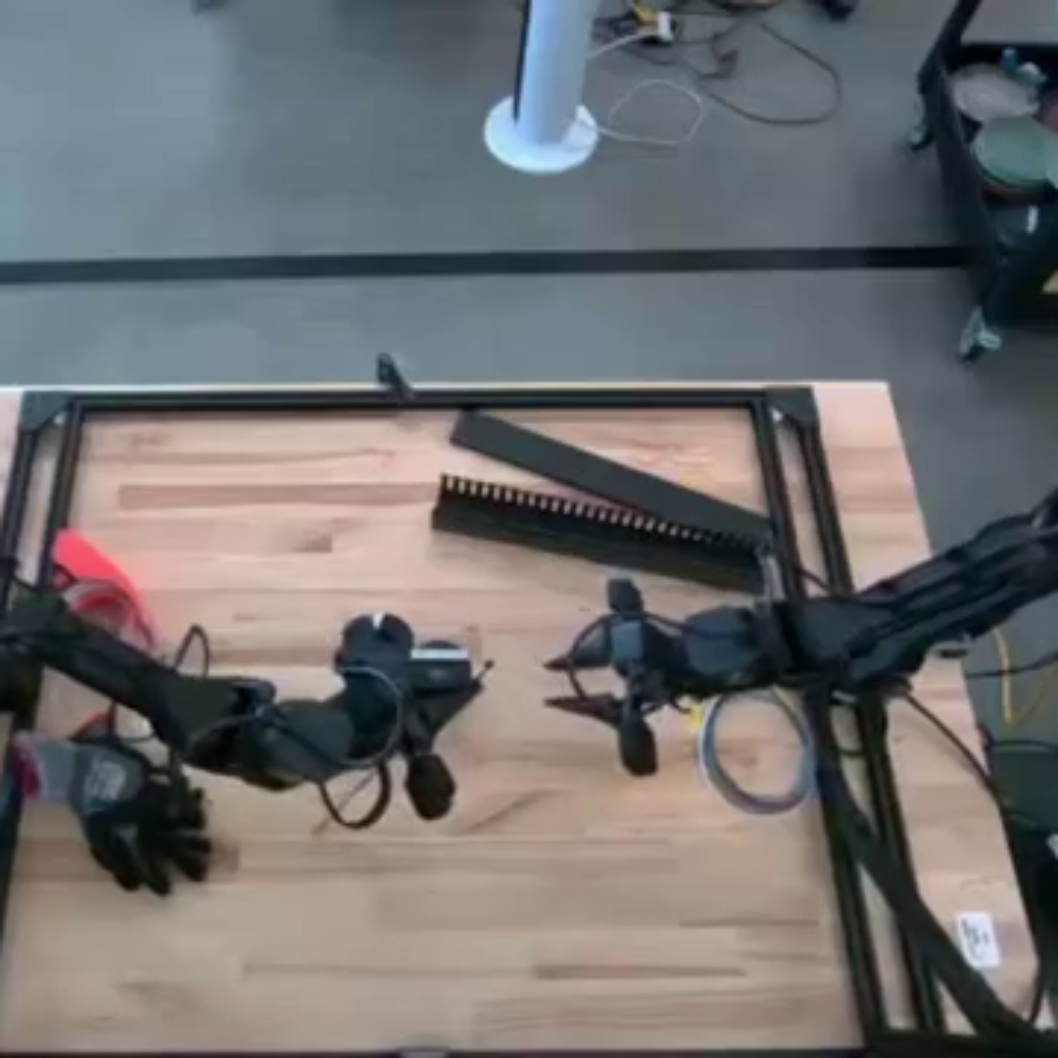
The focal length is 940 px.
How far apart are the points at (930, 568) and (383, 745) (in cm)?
47.4
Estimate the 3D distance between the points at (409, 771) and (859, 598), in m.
0.41
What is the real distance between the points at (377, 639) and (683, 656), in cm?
28.6
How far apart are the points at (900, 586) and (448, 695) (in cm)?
39.5
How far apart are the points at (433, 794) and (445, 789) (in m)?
0.01
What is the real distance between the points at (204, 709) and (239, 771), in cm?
5.9
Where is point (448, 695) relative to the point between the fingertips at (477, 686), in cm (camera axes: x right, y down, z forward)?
-2.7, 0.7, -0.8
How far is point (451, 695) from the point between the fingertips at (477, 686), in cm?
3.3
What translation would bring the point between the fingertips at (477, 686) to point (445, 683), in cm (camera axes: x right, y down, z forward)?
-3.0, -0.5, -1.2
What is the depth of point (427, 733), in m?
0.81
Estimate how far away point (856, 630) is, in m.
0.80
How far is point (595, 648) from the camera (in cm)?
92.6
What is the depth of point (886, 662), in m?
0.88
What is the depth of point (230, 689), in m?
0.78
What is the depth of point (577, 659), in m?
0.94
